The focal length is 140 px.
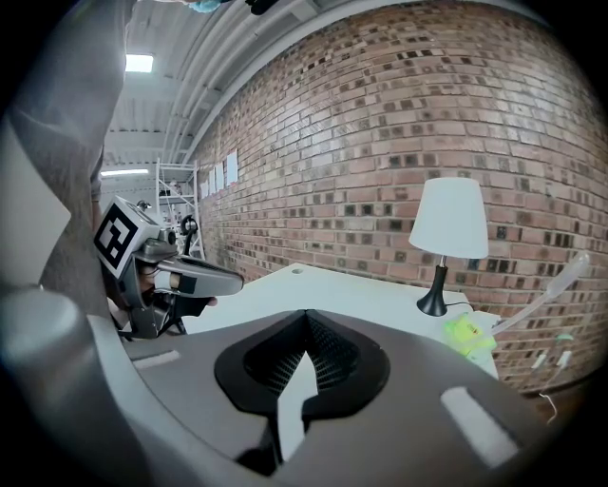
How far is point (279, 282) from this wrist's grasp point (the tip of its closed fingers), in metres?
0.509

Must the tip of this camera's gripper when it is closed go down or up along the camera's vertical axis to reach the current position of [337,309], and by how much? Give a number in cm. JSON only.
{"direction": "down", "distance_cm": 15.5}

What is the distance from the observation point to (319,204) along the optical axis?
678mm

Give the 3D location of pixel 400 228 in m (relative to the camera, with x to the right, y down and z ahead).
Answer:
(0.361, -0.042, 0.481)

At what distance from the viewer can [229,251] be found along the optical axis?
1.400 meters

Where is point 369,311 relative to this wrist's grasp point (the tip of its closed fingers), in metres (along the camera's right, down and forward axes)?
(0.194, 0.156, 0.264)

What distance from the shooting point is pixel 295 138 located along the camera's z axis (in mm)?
688

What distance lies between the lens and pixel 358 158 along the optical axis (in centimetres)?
52.7

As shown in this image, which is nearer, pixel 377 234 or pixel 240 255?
pixel 377 234

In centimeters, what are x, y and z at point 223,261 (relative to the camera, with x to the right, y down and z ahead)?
(-96.0, 25.1, 155.2)

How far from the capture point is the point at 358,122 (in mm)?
487

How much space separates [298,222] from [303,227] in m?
0.044

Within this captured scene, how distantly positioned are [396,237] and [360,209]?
18.1 centimetres

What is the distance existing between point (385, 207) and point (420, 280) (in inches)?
12.41

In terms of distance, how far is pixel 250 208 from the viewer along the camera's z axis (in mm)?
1038

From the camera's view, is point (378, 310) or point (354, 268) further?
point (354, 268)

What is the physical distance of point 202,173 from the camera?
66.30 inches

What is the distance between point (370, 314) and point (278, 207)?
2.369 feet

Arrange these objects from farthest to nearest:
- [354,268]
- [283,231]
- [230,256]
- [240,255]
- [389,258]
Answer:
[230,256], [240,255], [283,231], [354,268], [389,258]

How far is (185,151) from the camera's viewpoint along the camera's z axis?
2325mm

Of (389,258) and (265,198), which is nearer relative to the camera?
(389,258)

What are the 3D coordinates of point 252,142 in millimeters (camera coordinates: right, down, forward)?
(-395, -734, 918)

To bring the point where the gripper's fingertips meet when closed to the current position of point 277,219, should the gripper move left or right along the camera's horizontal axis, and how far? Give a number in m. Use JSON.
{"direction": "left", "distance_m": 0.160}

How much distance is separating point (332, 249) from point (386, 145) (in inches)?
19.83

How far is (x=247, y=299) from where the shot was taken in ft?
1.506

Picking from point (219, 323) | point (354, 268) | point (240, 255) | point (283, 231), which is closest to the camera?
point (219, 323)

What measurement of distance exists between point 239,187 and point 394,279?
1227 millimetres
